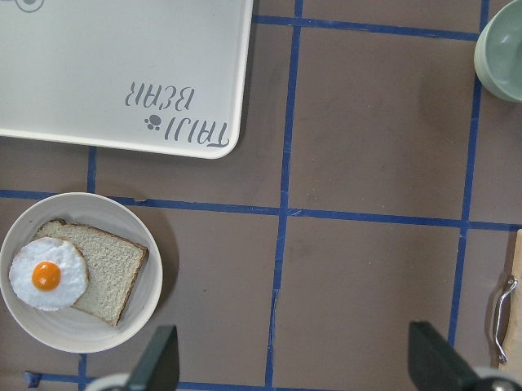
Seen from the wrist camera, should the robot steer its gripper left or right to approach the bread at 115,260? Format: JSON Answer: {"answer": "left"}
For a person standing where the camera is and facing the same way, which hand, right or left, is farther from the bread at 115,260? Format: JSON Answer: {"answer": "right"}
